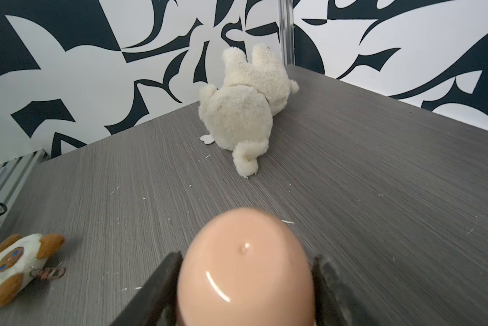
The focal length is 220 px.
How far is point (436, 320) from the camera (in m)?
0.171
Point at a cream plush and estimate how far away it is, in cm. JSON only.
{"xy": [237, 110], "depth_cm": 32.2}
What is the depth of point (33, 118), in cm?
51.0
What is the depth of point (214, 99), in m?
0.338
